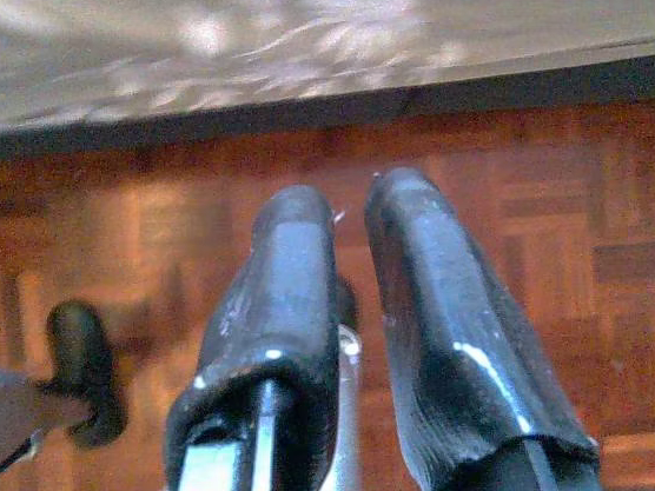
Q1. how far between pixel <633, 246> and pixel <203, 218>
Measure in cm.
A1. about 63.4 centimetres

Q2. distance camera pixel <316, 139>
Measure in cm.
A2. about 66.4 centimetres

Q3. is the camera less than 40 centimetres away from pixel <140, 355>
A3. no

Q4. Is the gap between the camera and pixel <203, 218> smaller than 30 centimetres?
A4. no

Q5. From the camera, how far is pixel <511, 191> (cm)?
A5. about 67.5 centimetres

